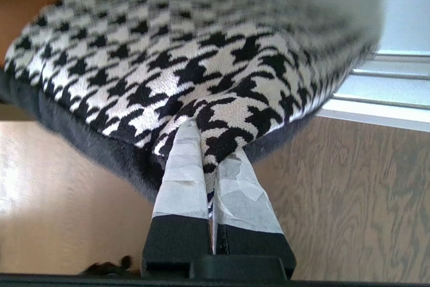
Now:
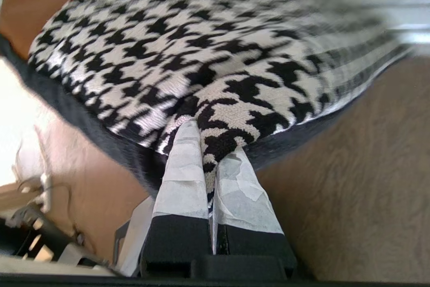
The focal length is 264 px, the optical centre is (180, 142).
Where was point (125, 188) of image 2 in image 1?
[60, 247]
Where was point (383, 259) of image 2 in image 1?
out of view
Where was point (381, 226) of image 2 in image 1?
out of view
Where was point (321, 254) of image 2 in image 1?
out of view
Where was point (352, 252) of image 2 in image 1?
out of view
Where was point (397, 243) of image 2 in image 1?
out of view
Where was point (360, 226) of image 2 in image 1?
out of view
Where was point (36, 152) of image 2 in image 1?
out of view
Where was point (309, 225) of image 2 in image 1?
out of view
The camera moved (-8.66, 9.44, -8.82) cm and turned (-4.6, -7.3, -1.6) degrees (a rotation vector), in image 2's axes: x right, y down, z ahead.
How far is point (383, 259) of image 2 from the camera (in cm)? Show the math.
In image 1: out of view, so can't triangulate
Depth by eye ≈ 57.1 cm
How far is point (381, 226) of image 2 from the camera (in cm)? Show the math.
In image 1: out of view, so can't triangulate
Depth by eye ≈ 56.9 cm
